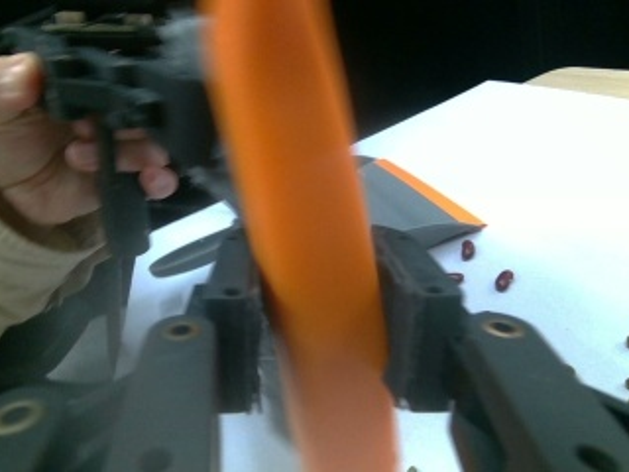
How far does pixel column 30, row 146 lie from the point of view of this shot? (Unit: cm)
18.3 centimetres

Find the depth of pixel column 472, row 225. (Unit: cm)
31.3 centimetres

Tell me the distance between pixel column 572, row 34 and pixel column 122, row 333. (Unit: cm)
120.8 centimetres

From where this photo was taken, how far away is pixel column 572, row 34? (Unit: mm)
1078 millimetres

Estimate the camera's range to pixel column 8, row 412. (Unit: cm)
5.3 centimetres

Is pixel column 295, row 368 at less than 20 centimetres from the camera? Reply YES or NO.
YES

